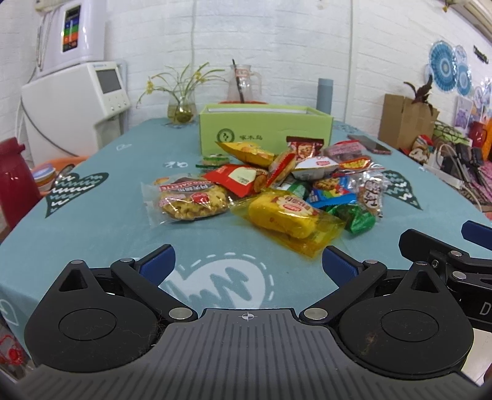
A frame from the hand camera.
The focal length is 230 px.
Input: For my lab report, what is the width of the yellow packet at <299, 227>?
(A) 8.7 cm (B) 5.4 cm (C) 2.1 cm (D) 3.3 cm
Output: (B) 5.4 cm
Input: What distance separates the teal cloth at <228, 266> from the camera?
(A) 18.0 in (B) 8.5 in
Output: (B) 8.5 in
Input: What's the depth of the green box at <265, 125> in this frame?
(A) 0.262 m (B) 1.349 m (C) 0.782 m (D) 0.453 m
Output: (D) 0.453 m
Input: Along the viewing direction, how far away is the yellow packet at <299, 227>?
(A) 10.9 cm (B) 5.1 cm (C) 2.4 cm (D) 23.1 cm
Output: (D) 23.1 cm
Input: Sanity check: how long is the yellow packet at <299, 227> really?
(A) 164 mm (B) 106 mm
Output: (B) 106 mm
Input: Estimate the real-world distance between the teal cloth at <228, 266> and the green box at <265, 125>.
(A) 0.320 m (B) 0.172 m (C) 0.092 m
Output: (A) 0.320 m
